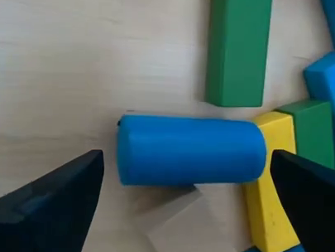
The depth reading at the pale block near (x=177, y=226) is 0.116 m.
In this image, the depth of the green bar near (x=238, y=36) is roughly 0.120 m.
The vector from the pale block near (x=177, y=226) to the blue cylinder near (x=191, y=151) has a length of 0.034 m.
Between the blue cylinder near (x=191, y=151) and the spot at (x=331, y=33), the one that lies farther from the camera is the spot at (x=331, y=33).
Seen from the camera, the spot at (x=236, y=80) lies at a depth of 0.123 m.
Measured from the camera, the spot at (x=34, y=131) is 0.117 m away.
